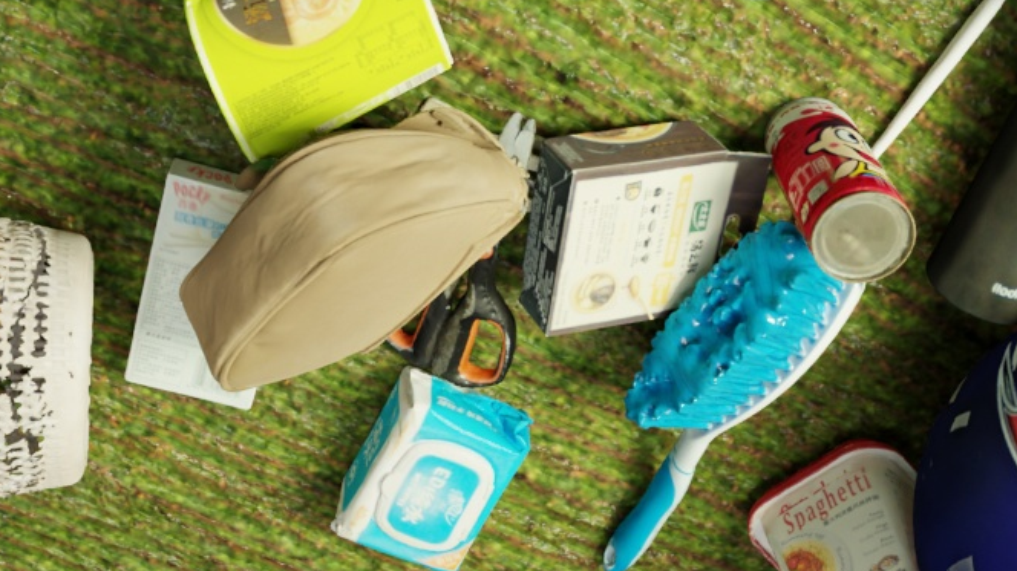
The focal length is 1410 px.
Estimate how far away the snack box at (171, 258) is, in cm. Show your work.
Opposite edges: (229, 173), (185, 395)
True size ≈ 14.3 cm
Apparent size = √((229 − 185)² + (395 − 173)²) = 226 px
Distance from the camera = focal length × true size / apparent size = 1410 × 14.3 / 226 = 89.2 cm
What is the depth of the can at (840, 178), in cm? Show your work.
Opposite edges: (787, 103), (885, 277)
True size ≈ 11.0 cm
Apparent size = √((885 − 787)² + (277 − 103)²) = 200 px
Distance from the camera = focal length × true size / apparent size = 1410 × 11.0 / 200 = 77.5 cm
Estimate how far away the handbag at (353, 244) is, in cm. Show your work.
Opposite edges: (210, 369), (501, 138)
True size ≈ 20.1 cm
Apparent size = √((501 − 210)² + (369 − 138)²) = 372 px
Distance from the camera = focal length × true size / apparent size = 1410 × 20.1 / 372 = 76.2 cm
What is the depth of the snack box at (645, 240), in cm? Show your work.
Opposite edges: (526, 223), (757, 223)
True size ≈ 13.5 cm
Apparent size = 757 − 526 = 231 px
Distance from the camera = focal length × true size / apparent size = 1410 × 13.5 / 231 = 82.4 cm
